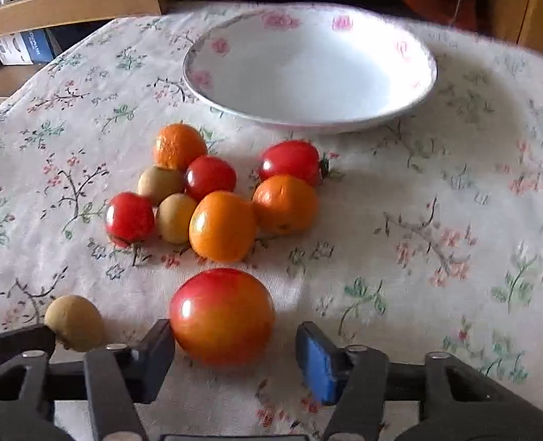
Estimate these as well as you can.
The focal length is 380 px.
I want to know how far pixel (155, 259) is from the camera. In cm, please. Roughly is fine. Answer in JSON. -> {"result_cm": 20}
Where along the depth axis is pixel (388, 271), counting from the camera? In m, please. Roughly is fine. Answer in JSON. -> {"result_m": 0.19}
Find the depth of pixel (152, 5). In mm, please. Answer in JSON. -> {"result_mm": 395}
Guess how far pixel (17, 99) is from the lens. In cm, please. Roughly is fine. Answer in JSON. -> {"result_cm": 31}
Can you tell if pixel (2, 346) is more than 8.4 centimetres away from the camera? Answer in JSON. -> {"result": true}
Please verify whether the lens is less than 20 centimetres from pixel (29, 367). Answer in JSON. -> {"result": true}
